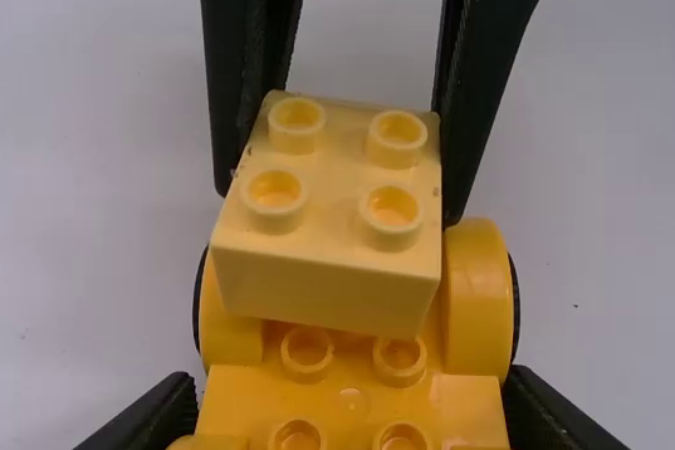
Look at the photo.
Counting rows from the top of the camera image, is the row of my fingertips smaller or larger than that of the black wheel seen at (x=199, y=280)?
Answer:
larger
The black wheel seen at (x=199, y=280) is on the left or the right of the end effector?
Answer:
left
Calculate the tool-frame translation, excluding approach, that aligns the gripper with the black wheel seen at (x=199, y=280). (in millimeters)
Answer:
29 millimeters left, 20 millimeters up
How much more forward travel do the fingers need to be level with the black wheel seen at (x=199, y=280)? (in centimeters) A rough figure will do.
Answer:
roughly 1 centimeter
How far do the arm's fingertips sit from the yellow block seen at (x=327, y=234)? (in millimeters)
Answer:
roughly 41 millimeters
